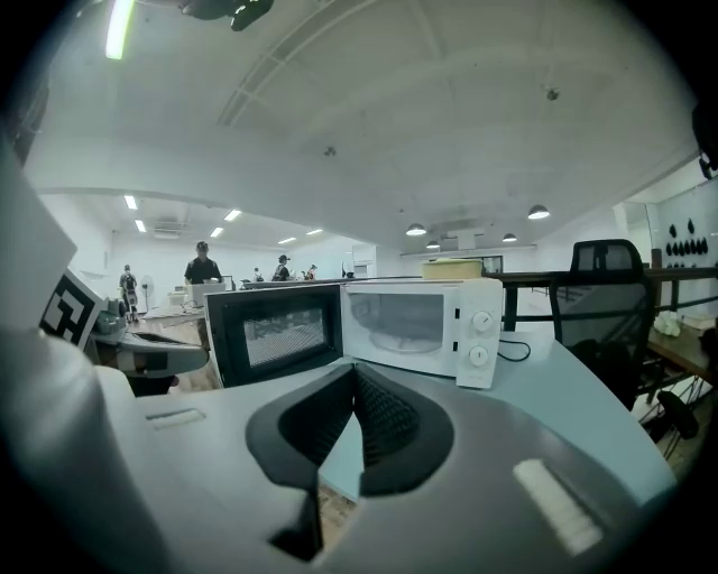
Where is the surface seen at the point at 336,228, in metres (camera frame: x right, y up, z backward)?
(-0.420, 1.224, -3.669)

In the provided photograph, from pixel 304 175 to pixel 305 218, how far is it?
2.607ft

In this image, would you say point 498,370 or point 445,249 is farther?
point 445,249

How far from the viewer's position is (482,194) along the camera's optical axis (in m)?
3.39

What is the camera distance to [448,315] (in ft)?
1.22

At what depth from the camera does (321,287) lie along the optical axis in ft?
1.52

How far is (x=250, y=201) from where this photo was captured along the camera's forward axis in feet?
7.30

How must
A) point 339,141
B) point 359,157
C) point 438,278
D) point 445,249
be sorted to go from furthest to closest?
point 445,249, point 359,157, point 339,141, point 438,278

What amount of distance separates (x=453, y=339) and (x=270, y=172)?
320.6 cm

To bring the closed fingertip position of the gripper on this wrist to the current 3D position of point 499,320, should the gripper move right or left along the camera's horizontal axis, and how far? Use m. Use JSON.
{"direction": "right", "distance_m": 0.305}

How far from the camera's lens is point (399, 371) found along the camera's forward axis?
443 millimetres

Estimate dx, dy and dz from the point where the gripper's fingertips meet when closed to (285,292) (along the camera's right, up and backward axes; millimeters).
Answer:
(-155, 32, -274)

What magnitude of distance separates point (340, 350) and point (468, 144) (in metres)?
3.79

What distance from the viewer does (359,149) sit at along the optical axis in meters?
2.57

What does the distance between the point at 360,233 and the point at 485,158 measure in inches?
127.84

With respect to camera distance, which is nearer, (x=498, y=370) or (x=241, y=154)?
(x=498, y=370)

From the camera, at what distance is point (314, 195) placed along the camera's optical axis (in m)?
3.01

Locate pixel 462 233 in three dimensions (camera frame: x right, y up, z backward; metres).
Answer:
(3.690, 1.688, -5.124)

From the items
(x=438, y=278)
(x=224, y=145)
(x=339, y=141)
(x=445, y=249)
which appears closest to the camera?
(x=438, y=278)

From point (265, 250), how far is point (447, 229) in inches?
250.57

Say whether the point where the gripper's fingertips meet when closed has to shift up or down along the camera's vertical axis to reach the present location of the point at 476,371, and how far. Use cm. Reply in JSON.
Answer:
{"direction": "down", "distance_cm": 14.7}

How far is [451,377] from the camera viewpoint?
0.38 metres

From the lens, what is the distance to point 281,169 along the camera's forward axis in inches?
95.62

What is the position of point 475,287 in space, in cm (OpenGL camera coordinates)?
(25.1, -1.0, -31.2)

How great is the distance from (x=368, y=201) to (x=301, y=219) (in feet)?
5.97

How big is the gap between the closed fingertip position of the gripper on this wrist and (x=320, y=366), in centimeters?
39.8

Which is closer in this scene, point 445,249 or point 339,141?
point 339,141
